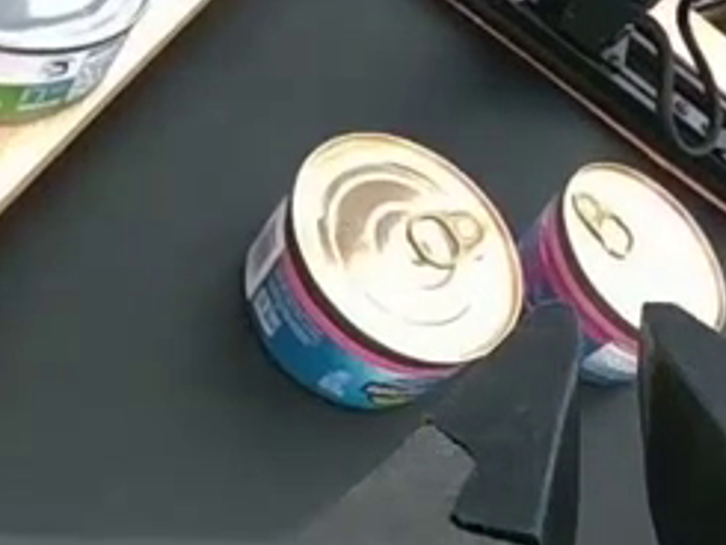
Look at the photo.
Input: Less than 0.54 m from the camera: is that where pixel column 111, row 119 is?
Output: Yes
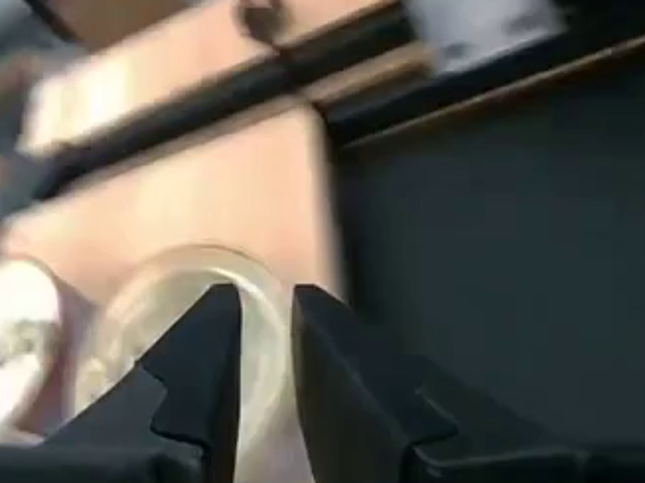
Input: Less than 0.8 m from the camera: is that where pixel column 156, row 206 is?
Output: Yes
